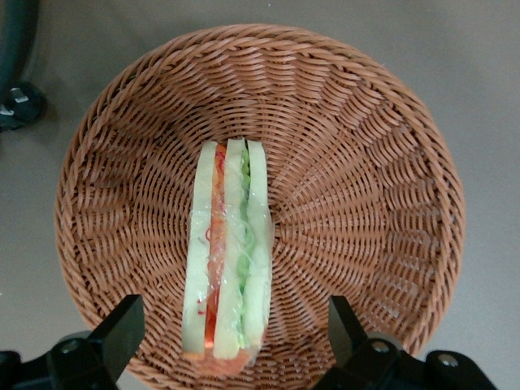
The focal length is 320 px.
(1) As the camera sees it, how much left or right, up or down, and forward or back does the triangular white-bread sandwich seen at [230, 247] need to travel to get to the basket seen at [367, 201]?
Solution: 0.105 m to the right; 0.027 m up; 0.067 m forward.
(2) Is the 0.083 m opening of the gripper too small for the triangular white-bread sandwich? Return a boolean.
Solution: False
